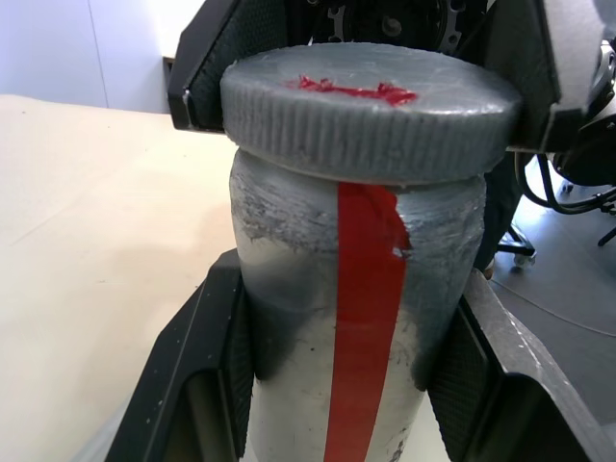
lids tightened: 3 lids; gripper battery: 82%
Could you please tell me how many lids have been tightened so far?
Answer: 3 lids
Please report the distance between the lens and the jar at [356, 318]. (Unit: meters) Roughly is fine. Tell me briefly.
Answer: 0.06 m or so.
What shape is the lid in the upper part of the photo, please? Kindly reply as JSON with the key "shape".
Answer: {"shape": "round"}
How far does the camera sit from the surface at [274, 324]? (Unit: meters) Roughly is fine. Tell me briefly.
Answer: Looks like 0.07 m.
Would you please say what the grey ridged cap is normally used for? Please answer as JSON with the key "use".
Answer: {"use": "closing a container"}
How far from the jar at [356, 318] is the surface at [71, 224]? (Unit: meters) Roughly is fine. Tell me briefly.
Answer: About 0.37 m, straight-line.
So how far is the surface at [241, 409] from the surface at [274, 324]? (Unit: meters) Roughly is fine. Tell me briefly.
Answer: roughly 0.02 m
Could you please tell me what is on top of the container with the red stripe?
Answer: A grey ridged lid
